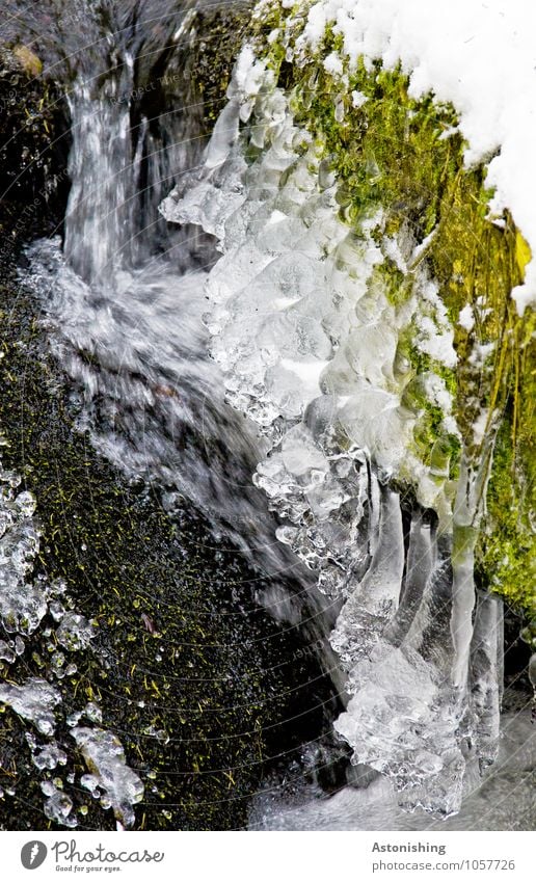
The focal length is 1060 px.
Next: overall length of the ice crust at pixel (348, 441). No need to be exact. Answer in a sentence.
Answer: The longest measurement of the ice crust at pixel (348, 441) is around 70 cm.
